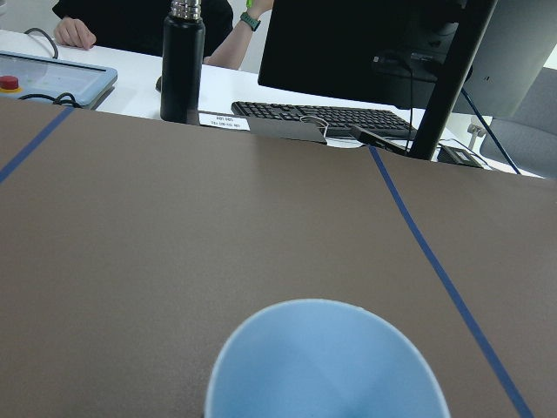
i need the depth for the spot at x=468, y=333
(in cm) 30.8 centimetres
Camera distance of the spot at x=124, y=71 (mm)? 959 millimetres
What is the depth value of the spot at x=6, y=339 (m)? 0.230 metres
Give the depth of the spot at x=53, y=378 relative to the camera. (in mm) 216 millimetres
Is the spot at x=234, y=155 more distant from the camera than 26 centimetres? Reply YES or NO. YES
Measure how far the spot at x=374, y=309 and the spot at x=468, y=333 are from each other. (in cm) 7.4 centimetres
